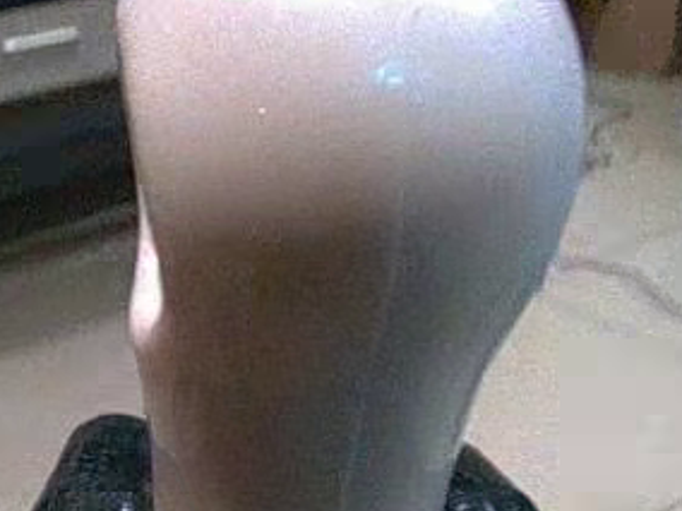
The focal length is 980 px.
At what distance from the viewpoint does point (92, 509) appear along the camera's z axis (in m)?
0.064

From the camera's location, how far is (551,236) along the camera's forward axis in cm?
6.4

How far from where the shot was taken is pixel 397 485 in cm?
5.7

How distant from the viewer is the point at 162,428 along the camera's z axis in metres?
0.057

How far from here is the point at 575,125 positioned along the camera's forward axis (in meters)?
0.065

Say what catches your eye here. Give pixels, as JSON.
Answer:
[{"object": "broom handle", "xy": [344, 279]}]

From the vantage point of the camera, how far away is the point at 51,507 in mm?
66
